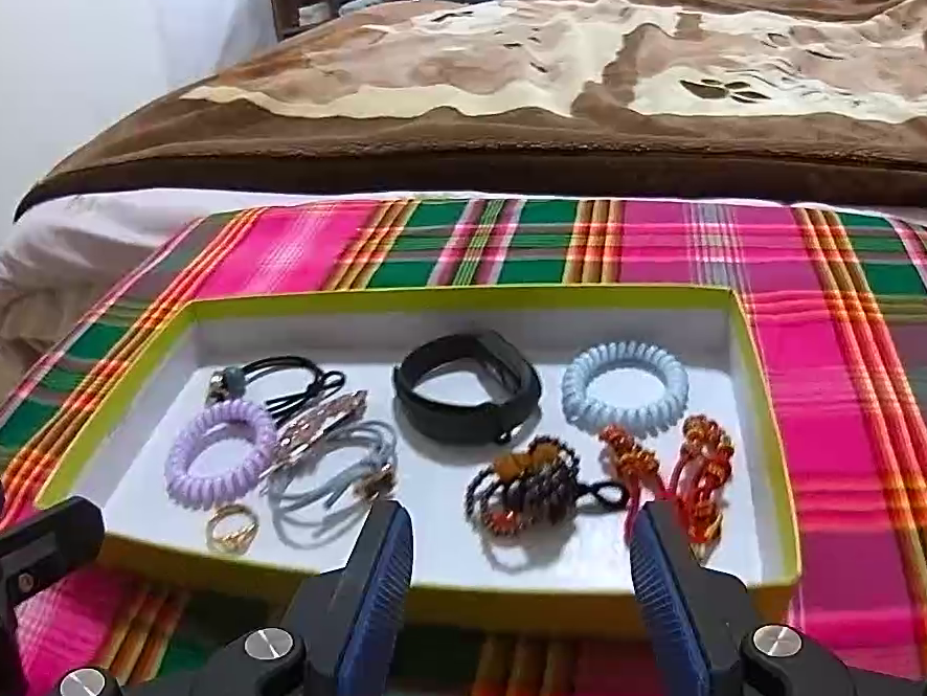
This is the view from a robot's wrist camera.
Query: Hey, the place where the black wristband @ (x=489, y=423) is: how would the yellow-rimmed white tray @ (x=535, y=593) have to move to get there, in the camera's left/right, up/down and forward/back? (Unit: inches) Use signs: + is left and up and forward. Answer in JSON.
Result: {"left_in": 0.6, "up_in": 1.5, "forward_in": 3.1}
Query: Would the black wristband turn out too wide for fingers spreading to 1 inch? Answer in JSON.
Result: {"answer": true}
